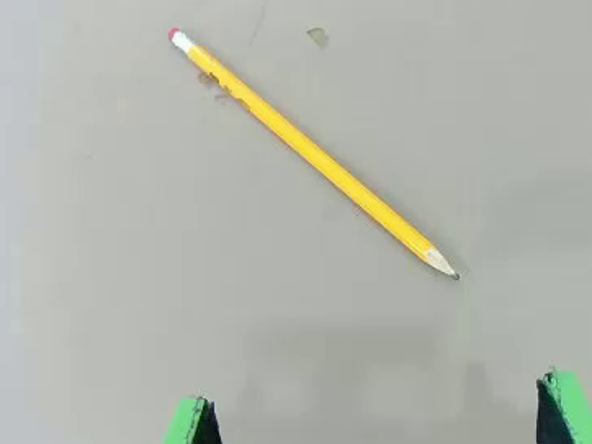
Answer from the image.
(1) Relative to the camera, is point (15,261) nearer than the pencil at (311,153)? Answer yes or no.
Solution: no
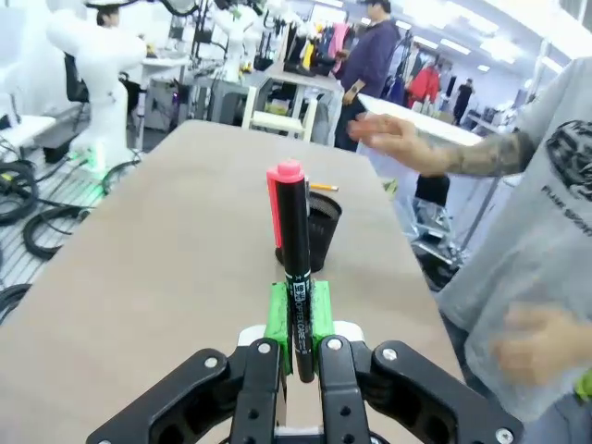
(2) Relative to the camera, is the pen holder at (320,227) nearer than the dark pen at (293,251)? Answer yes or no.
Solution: no
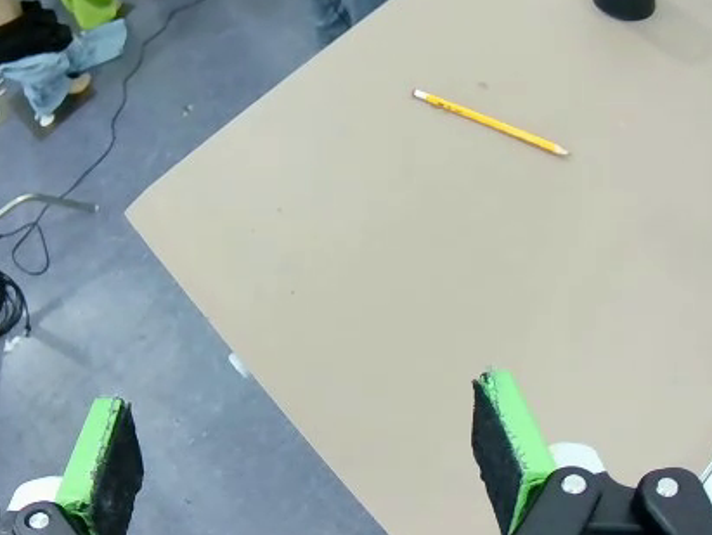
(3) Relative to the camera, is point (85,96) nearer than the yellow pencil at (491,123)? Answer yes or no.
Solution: no
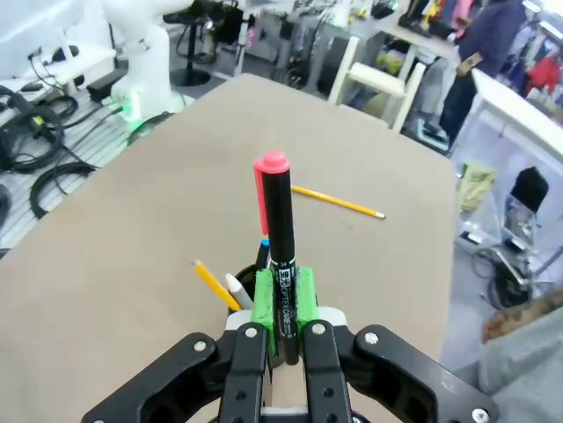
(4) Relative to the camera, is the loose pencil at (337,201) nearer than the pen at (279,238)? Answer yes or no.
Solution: no
